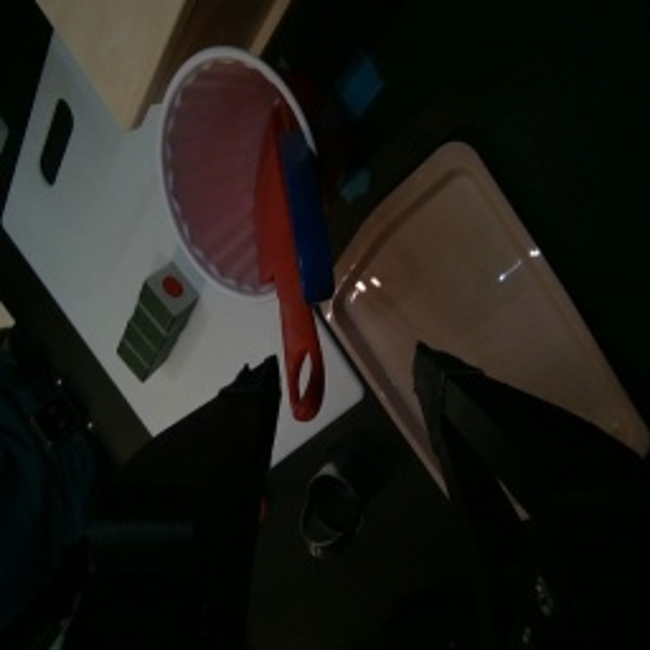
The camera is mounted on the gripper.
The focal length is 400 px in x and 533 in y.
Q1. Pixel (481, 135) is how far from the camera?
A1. It's about 24.6 centimetres away.

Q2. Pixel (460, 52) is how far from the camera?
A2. It's about 23.5 centimetres away.

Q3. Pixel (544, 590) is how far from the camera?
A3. It's about 7.3 centimetres away.

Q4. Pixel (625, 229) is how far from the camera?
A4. It's about 23.5 centimetres away.

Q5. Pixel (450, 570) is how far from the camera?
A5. It's about 36.6 centimetres away.

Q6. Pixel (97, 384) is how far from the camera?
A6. It's about 49.7 centimetres away.

